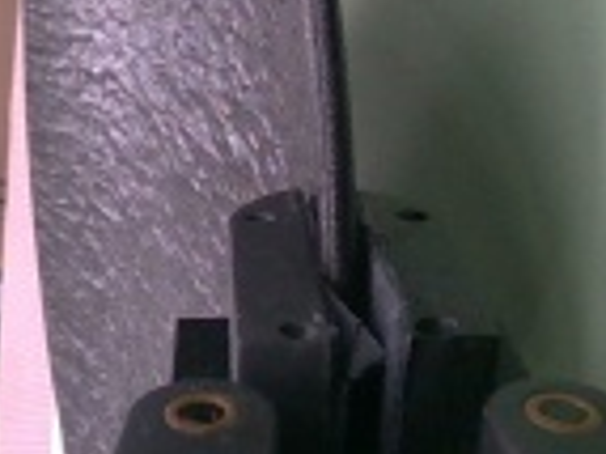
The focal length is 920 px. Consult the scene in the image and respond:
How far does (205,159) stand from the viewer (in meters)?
0.168

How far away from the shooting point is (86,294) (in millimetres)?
224

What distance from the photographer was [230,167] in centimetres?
16.0

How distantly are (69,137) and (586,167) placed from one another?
0.420 ft

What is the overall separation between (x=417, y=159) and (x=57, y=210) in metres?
0.099

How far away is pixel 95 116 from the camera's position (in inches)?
8.33

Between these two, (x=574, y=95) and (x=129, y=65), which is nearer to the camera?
(x=574, y=95)

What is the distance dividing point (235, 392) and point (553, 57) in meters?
0.104

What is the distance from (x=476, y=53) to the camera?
177mm

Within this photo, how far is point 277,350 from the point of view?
8.2 centimetres

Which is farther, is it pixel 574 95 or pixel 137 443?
pixel 574 95

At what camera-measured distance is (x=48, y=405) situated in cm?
43.6

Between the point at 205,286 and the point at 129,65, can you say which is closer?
the point at 205,286

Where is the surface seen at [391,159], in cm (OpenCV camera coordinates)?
(1.9, -1.5, 20.2)

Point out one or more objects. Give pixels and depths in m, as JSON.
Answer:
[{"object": "plate", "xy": [158, 70], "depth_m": 0.182}, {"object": "tray", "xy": [184, 2], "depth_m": 0.171}]

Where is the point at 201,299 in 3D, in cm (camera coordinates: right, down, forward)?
(-1.9, 1.3, 17.0)

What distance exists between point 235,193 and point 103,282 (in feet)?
0.221

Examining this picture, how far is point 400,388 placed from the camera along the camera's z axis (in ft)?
0.269
